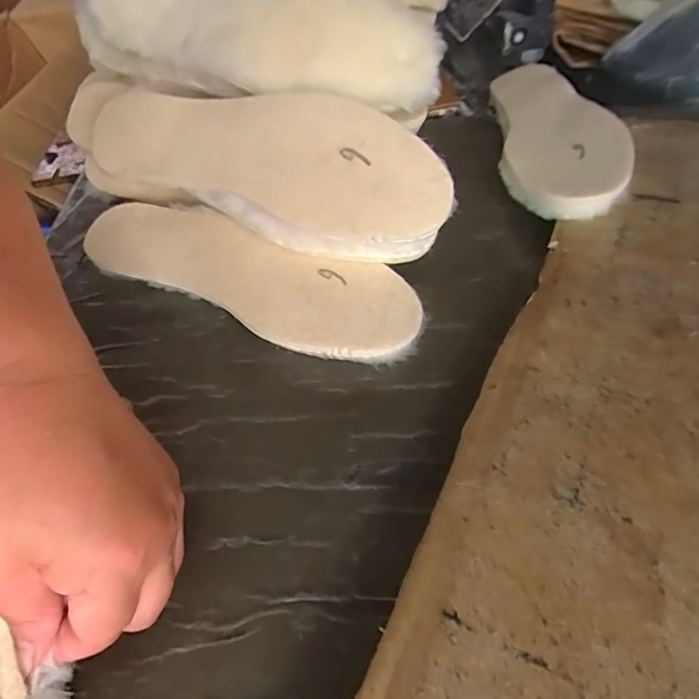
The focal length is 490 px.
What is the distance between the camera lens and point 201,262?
1.227 ft

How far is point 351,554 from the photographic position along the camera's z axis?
257mm

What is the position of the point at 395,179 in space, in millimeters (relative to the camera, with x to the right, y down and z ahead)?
(30, -110, 320)

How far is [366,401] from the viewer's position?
0.31m

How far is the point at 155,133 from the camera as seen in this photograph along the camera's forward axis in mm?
369

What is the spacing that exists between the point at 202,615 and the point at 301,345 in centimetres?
16.1

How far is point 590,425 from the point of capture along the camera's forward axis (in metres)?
0.24

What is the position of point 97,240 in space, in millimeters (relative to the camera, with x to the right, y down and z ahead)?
(-201, -87, 393)

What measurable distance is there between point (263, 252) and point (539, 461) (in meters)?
0.24

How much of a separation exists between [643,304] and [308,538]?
0.23 meters

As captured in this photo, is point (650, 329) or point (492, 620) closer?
point (492, 620)

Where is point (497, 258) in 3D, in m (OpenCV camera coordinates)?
(0.116, -0.071, 0.386)

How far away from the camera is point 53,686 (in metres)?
0.20

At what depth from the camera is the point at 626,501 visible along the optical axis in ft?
0.69

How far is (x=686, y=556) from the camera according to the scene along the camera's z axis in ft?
0.63

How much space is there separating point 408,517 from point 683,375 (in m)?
0.16

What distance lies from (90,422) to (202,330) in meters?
0.17

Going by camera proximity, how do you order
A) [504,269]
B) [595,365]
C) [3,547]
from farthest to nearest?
[504,269] > [595,365] > [3,547]

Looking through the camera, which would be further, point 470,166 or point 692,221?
point 470,166

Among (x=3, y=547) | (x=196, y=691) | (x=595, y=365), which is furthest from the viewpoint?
(x=595, y=365)

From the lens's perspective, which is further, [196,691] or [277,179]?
[277,179]

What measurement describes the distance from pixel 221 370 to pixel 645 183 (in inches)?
13.97

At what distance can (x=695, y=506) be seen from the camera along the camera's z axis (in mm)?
205
